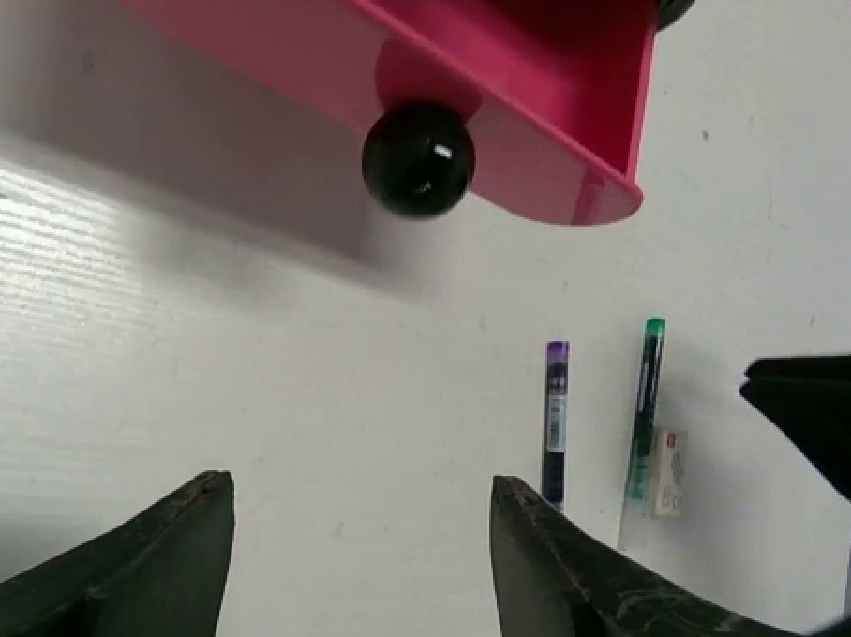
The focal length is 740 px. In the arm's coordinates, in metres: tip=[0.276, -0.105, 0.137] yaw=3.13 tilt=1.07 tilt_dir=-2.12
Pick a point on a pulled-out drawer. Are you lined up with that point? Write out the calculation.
Pulled-out drawer: pixel (512, 64)
Where the gripper would land if it went straight down: (111, 451)
Error right in the picture ≈ 0.107 m
Error up in the picture ≈ 0.132 m
Picture right, in the arm's axes = (cos(yaw), sin(yaw)) = (cos(3.13), sin(3.13)) = (-1.000, 0.012)
Picture up, in the arm's axes = (-sin(yaw), cos(yaw)) = (-0.012, -1.000)
Move = error right × picture right + error up × picture up = 0.107 × (-1.000, 0.012) + 0.132 × (-0.012, -1.000) = (-0.109, -0.131) m
New position = tip + move = (0.276, -0.105) + (-0.109, -0.131) = (0.167, -0.236) m
Distance to move = √((-0.109)² + (-0.131)²) = 0.170 m
Lined up (within 0.02 m)? 0.170 ≥ 0.02, so no
